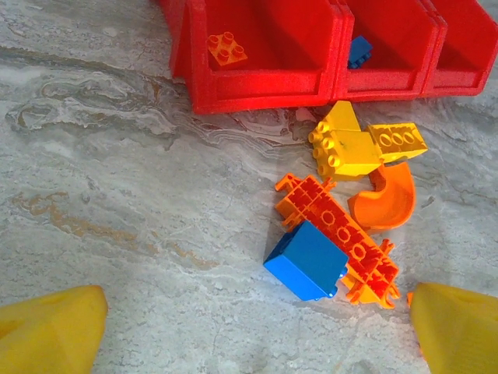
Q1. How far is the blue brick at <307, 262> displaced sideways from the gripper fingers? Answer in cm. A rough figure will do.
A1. right: 3 centimetres

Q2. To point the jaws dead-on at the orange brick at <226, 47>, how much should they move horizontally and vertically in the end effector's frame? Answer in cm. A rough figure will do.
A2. left: 3 centimetres, then up: 7 centimetres

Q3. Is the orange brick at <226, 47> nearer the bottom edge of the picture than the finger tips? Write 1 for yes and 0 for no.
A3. 0

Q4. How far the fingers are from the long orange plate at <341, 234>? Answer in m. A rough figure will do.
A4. 0.14 metres

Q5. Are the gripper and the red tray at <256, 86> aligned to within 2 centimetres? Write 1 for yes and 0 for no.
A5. 0

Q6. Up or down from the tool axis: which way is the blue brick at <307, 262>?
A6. down

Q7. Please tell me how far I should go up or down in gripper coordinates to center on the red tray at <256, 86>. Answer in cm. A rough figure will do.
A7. up: 4 centimetres

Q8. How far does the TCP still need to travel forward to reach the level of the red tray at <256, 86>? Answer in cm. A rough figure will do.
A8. 16 centimetres

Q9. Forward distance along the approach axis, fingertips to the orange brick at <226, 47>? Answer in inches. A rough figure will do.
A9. 9 inches

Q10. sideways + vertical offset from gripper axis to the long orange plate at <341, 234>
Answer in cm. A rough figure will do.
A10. right: 6 centimetres, then down: 5 centimetres

